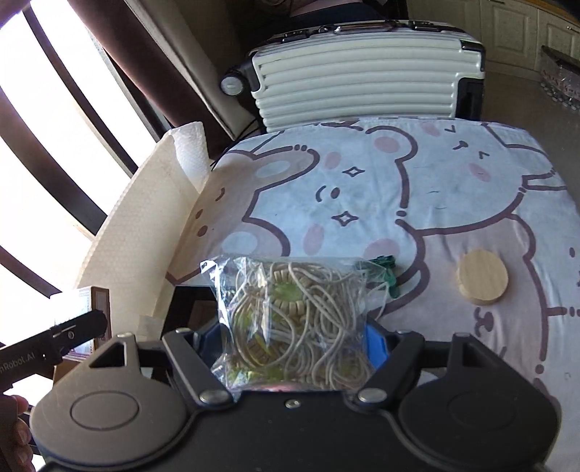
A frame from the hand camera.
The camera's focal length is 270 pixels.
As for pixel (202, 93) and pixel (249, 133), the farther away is pixel (249, 133).
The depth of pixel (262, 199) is 0.437m.
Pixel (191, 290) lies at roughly 0.316m from the camera.
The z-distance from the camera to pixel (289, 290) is 0.127m.
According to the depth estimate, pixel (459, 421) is 0.042m from the camera.
